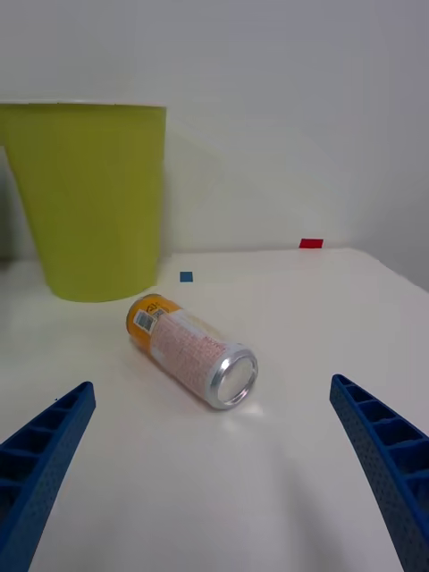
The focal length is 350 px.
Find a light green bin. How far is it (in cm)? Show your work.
Pixel: (91, 197)
Edges: (82, 105), (82, 300)
Apparent size = 300 − 105 = 195 px
Physical size ≈ 22.8 cm
Distance = focal length × physical size ÷ apparent size = 350 × 22.8 ÷ 195 = 40.9 cm
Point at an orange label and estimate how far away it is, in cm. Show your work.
Pixel: (140, 320)
Edges: (133, 338), (163, 298)
Apparent size = √((163 − 133)² + (338 − 298)²) = 50 px
Physical size ≈ 4.9 cm
Distance = focal length × physical size ÷ apparent size = 350 × 4.9 ÷ 50 = 34.3 cm
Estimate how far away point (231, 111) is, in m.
0.52
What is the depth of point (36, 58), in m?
0.46
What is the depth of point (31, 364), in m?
0.34
